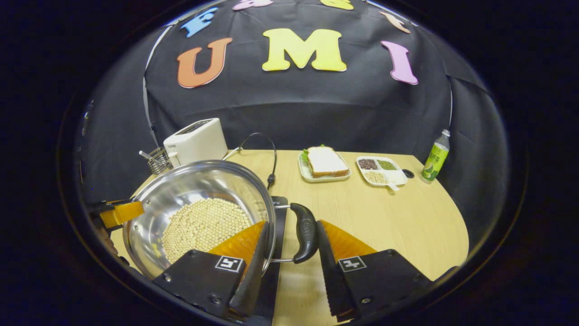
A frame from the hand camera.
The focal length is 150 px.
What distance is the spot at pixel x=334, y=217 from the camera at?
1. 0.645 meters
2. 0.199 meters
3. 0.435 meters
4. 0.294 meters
4. 0.294 meters

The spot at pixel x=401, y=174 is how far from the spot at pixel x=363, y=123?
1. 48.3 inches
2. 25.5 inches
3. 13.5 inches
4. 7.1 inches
3. 13.5 inches

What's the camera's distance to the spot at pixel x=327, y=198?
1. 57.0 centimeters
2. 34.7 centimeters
2. 34.7 centimeters

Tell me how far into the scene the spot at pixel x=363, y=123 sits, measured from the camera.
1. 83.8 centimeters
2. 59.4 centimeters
2. 59.4 centimeters

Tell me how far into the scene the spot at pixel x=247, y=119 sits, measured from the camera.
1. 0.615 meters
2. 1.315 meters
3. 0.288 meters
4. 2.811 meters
1. 0.615 meters

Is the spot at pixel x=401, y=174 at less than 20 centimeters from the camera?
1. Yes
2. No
2. No

